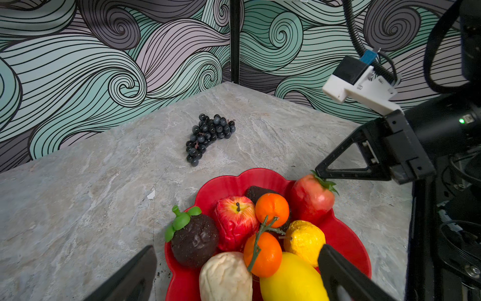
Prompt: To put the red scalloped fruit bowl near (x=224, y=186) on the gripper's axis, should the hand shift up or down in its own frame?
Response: Down

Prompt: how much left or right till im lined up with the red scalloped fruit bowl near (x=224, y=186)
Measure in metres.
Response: Left: 0.019 metres

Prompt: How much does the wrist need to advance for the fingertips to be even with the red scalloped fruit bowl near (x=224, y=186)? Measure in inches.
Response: 7.2 inches

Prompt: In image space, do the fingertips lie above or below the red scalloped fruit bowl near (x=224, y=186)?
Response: Below

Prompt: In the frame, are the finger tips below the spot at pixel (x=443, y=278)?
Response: No

